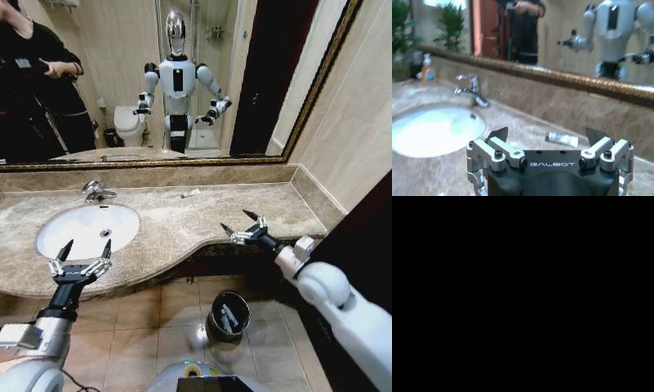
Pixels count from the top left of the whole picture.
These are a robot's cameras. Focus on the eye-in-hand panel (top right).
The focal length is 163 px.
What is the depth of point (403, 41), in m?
1.167
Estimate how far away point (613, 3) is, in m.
1.271
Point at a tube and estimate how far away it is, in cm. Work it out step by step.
Location: (561, 139)
Opposite edges: (545, 136), (577, 142)
Apparent size = √((577 − 545)² + (142 − 136)²) = 33 px
Physical size ≈ 11.9 cm
Distance = focal length × physical size ÷ apparent size = 163 × 11.9 ÷ 33 = 58.8 cm
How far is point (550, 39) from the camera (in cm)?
300.0
